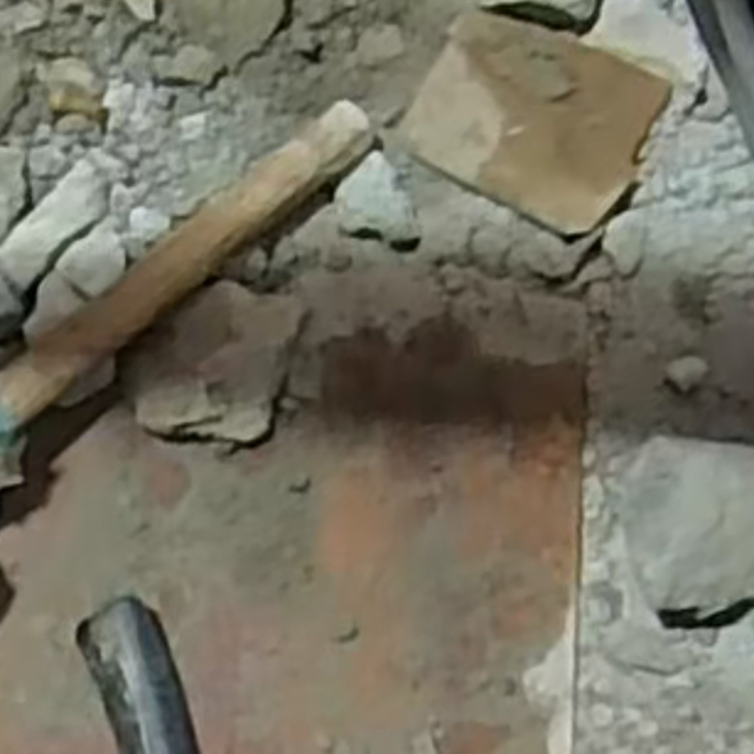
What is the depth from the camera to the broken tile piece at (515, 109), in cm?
68.0
